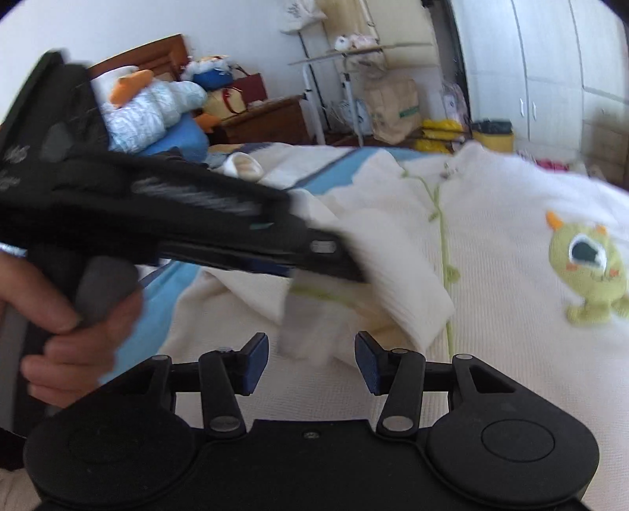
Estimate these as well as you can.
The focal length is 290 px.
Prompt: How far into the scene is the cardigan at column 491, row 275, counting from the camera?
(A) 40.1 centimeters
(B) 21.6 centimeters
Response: (B) 21.6 centimeters

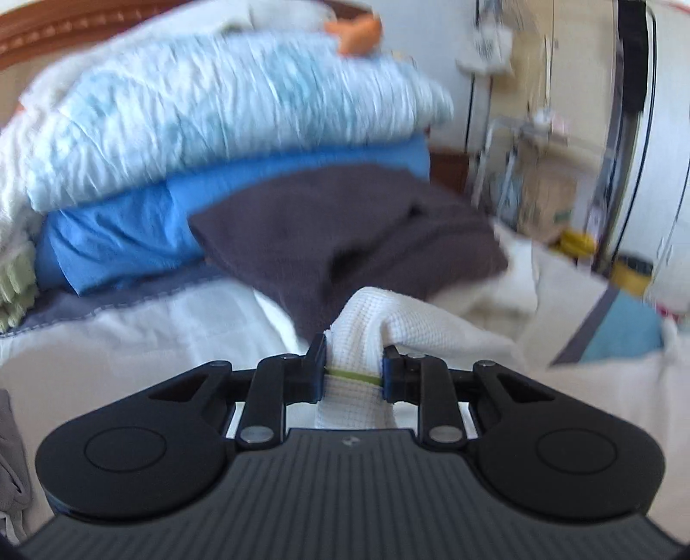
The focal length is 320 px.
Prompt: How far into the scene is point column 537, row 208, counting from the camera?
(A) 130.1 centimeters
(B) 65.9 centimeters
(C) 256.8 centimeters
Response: (A) 130.1 centimeters

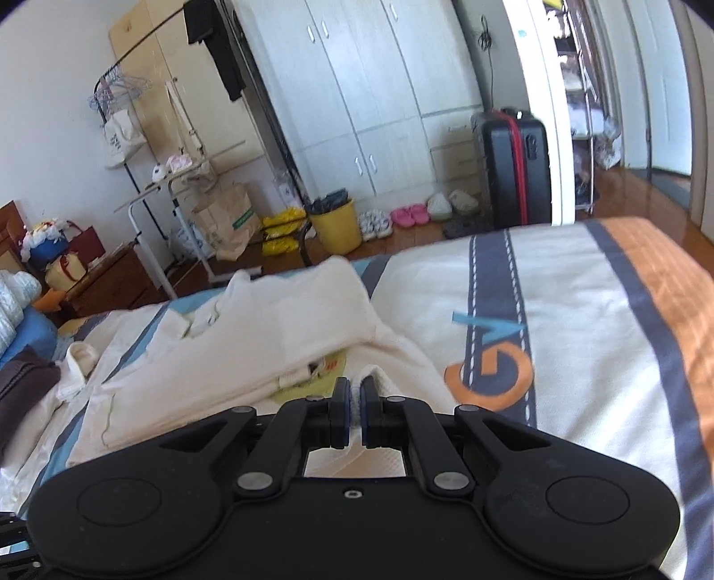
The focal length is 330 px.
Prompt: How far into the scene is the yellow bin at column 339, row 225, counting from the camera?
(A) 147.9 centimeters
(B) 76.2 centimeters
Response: (A) 147.9 centimeters

